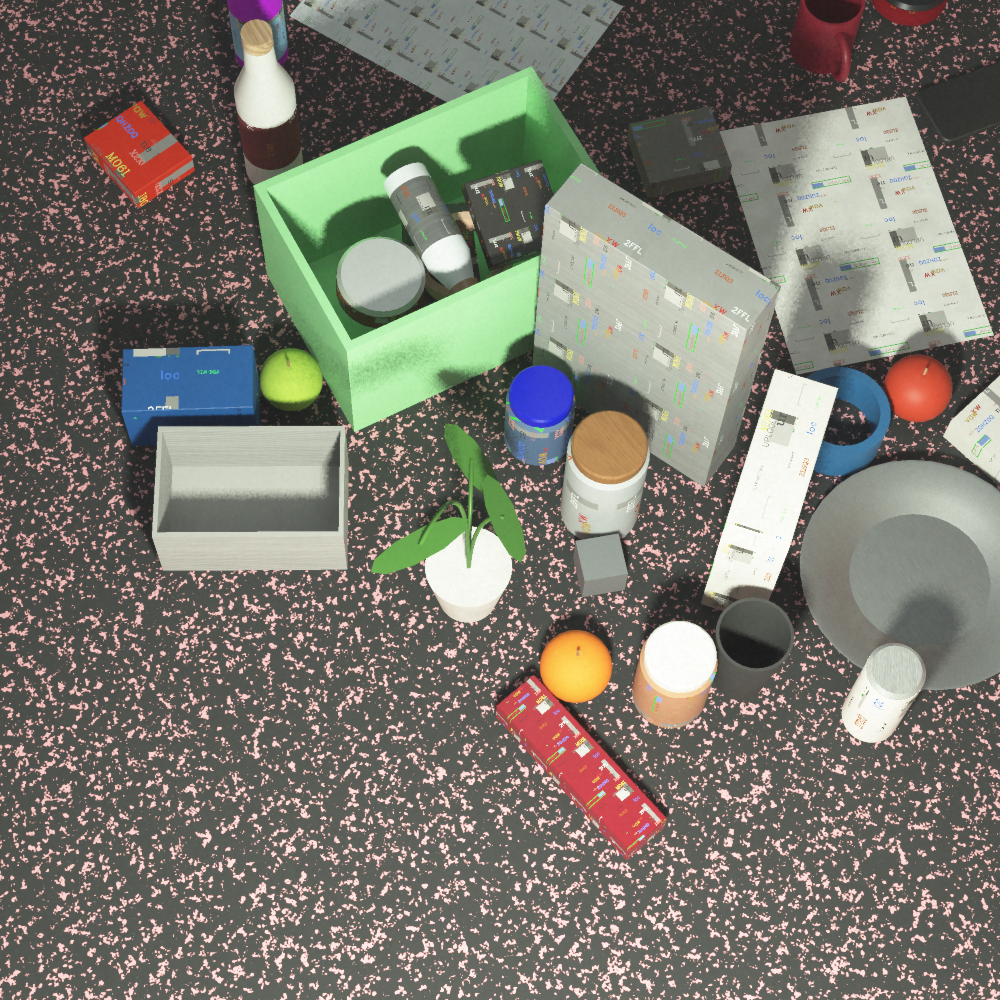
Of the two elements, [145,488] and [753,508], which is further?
[145,488]

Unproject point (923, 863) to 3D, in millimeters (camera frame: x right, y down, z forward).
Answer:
(386, 332, 1916)

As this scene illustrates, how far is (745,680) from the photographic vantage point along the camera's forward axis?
1.903 meters

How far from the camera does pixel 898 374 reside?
6.753 ft

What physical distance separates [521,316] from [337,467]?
0.233 m

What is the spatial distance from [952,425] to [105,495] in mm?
832

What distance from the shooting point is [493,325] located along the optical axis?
6.654 feet

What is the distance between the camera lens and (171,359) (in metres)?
2.020

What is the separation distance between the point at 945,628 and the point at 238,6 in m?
0.947

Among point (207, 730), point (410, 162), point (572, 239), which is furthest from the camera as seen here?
point (410, 162)

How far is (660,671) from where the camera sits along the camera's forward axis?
1864mm

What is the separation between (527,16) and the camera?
228.6 centimetres

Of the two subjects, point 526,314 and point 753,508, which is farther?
point 526,314

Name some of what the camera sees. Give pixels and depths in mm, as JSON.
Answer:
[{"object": "box", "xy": [580, 767], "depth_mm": 1908}]

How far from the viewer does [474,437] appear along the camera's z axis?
2080mm

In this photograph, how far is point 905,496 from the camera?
205.4 centimetres

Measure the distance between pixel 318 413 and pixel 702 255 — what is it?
1.552 ft

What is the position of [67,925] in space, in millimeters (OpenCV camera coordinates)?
(-386, 380, 1875)
